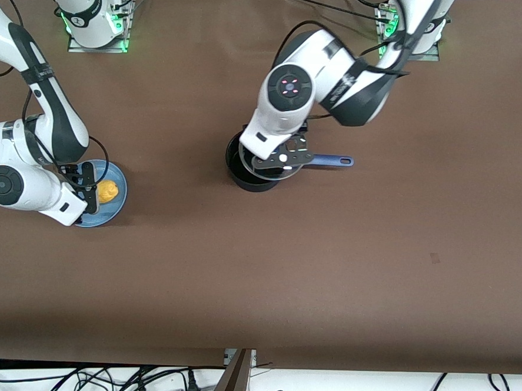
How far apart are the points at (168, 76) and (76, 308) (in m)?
0.733
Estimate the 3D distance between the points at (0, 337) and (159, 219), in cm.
49.2
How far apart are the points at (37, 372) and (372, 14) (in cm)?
144.7
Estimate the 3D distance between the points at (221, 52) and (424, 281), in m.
0.911
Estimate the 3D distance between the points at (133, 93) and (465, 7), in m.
1.152
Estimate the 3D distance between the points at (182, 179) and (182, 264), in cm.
24.7
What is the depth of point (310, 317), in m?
0.994
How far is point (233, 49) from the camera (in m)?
1.246
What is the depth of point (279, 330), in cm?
98.3
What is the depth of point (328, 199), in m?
1.096
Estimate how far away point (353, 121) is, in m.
0.618
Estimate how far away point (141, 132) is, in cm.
116.3
